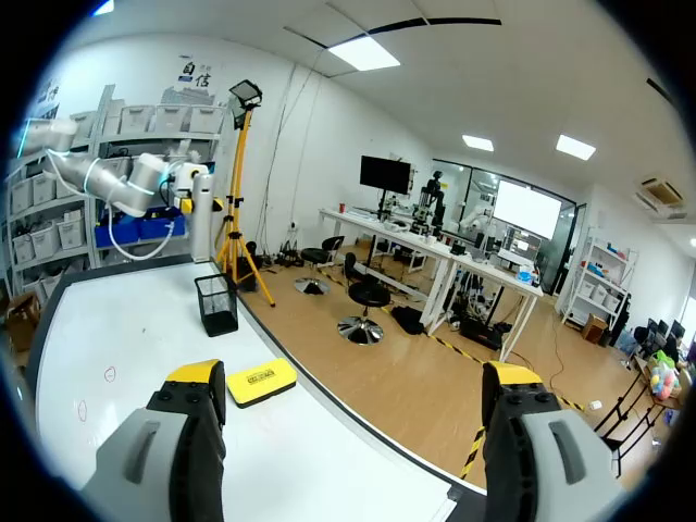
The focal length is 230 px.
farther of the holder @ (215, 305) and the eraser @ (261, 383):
The holder.
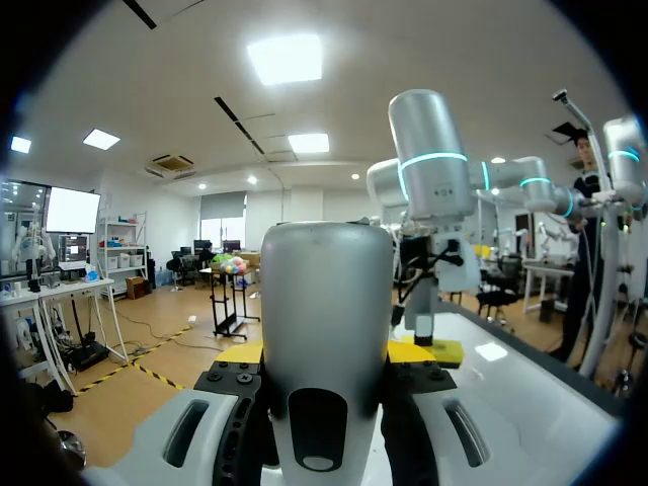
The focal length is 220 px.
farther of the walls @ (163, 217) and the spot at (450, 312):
The walls @ (163, 217).
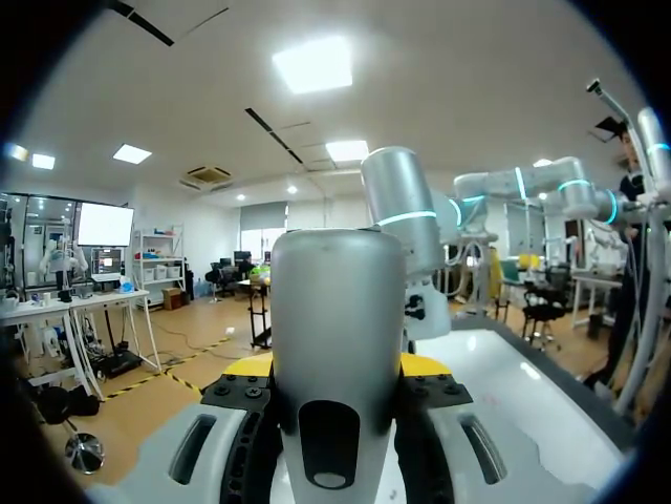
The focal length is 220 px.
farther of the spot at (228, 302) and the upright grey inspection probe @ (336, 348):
The spot at (228, 302).
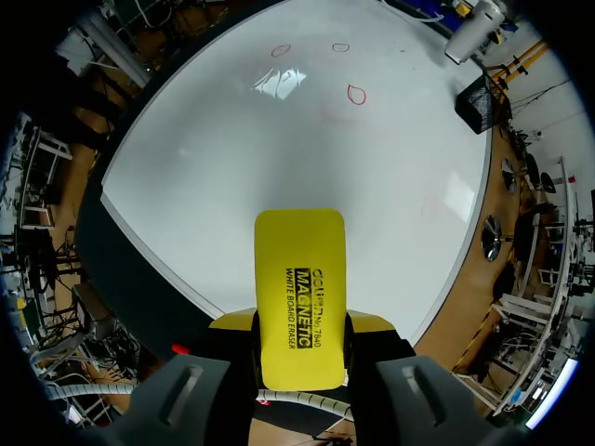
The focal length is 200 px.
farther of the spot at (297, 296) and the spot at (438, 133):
The spot at (438, 133).
